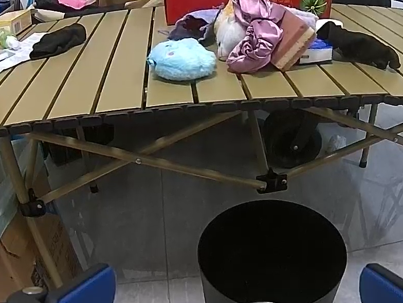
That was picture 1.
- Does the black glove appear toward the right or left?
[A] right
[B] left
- B
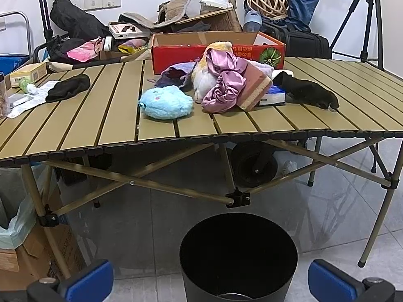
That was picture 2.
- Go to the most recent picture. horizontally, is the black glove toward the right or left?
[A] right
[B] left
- A
